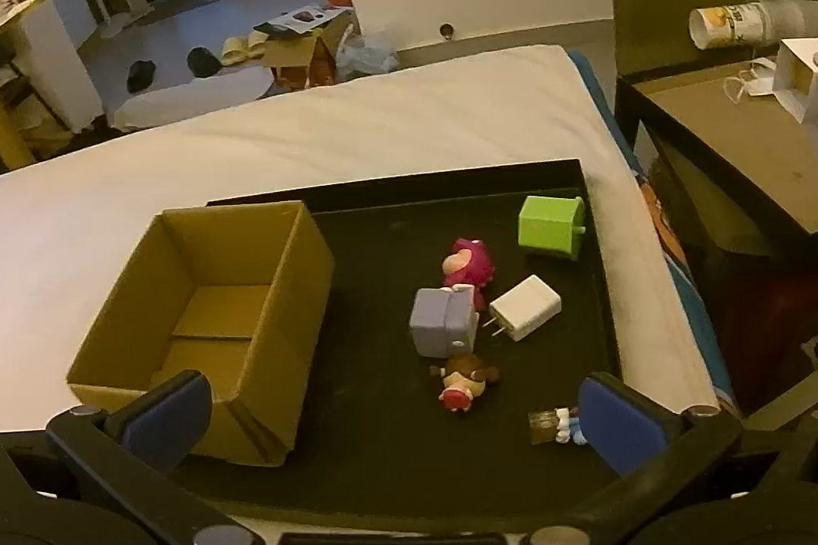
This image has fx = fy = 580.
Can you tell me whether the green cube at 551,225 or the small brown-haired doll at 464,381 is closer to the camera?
the small brown-haired doll
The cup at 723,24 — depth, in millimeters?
625mm
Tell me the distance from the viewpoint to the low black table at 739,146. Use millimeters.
524mm
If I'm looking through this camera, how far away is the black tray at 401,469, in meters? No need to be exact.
0.35m
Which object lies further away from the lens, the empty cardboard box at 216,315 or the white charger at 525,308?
the empty cardboard box
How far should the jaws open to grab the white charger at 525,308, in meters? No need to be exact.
0.05m
